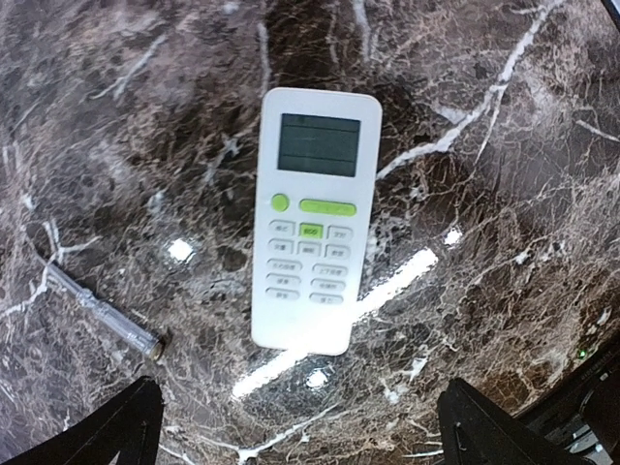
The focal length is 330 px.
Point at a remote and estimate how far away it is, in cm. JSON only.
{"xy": [320, 135], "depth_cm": 14.7}
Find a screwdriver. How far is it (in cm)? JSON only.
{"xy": [137, 336], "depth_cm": 19.8}
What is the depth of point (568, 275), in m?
0.168
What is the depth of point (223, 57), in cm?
15.4
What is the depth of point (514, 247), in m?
0.167
